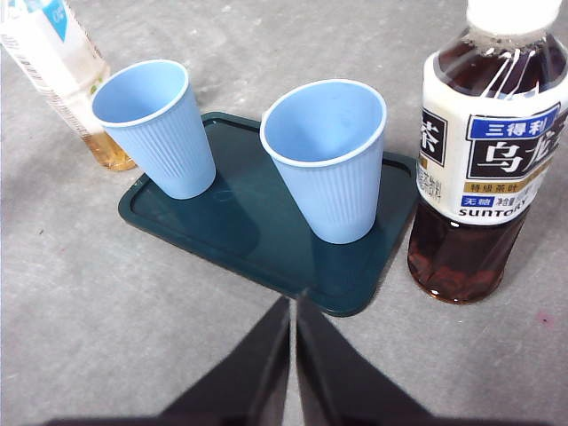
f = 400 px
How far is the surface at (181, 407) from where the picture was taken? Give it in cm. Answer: About 6.8 cm
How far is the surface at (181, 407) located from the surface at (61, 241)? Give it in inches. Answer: About 15.4 in
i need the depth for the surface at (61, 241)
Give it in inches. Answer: About 15.7 in
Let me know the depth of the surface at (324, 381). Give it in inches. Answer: About 3.0 in
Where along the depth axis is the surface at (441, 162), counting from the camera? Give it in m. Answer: About 0.188 m
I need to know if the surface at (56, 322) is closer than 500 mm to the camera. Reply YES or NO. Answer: YES
